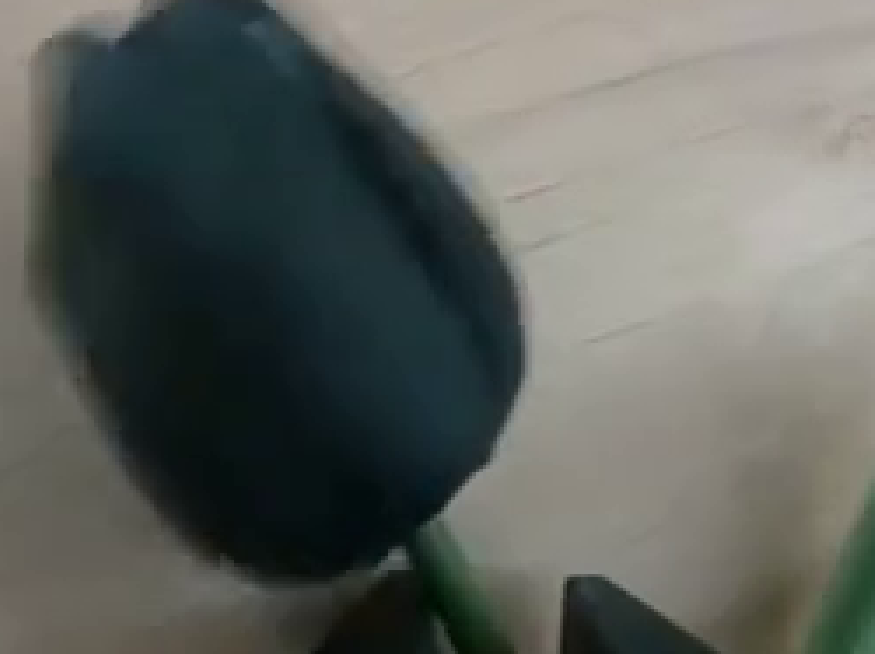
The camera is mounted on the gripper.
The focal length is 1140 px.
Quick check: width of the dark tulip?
1.2 inches

